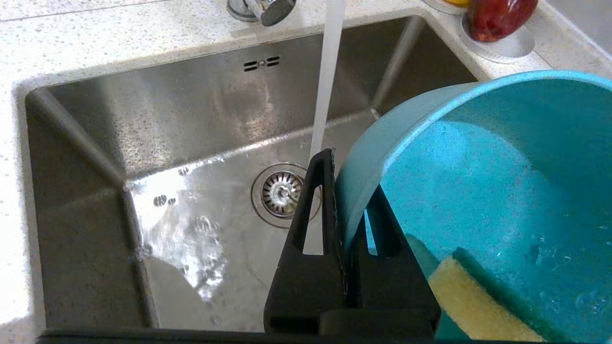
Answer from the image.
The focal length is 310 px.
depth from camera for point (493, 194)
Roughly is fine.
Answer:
15 cm
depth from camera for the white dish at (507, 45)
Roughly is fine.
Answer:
41 cm
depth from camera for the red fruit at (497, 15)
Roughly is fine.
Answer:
38 cm
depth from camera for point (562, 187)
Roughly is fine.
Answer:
14 cm
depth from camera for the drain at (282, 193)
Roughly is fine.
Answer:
50 cm
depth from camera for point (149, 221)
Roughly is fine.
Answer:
45 cm
